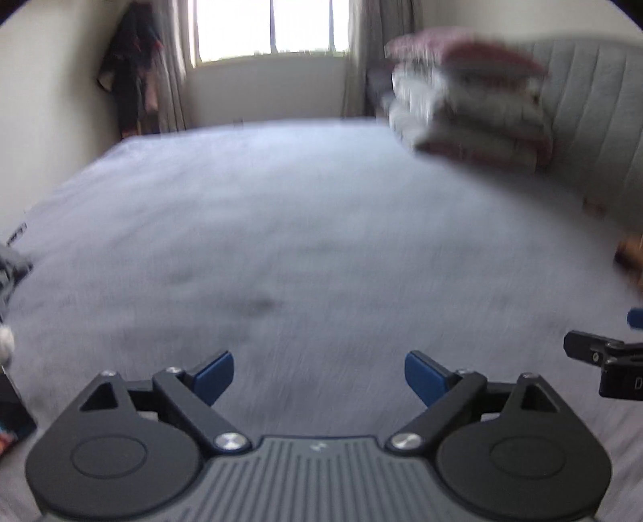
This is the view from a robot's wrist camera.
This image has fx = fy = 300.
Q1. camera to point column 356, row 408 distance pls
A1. It's about 22.8 cm away.

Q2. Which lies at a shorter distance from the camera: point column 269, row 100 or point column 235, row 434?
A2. It looks like point column 235, row 434 is nearer.

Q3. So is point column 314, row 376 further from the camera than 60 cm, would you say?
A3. No

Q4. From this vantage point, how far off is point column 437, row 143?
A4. Around 82.9 cm.

